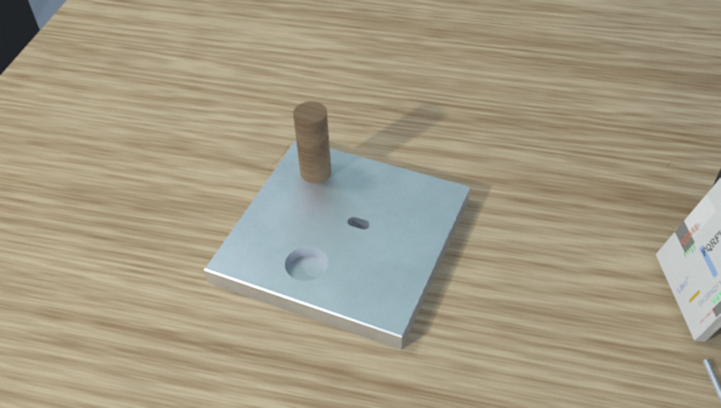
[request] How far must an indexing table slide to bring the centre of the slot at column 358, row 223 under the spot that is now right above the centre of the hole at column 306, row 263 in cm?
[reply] 4.6 cm.
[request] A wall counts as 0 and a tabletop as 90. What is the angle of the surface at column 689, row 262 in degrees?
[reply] 17 degrees.
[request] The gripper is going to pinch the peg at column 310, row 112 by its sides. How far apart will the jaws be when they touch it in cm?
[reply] 2.2 cm.
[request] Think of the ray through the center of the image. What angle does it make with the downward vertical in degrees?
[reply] 43 degrees.
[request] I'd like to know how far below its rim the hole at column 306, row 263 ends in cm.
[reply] 0.9 cm.
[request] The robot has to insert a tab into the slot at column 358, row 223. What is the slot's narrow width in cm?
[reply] 0.8 cm.
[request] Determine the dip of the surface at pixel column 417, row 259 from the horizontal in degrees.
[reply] 0 degrees.
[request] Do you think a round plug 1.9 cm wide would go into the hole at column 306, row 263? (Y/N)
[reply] Y.
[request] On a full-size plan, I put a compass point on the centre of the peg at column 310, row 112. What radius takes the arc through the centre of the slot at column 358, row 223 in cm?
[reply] 5.7 cm.
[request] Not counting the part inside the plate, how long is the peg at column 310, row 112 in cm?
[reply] 5.4 cm.
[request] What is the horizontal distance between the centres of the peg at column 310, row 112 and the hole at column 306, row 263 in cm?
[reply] 8.1 cm.
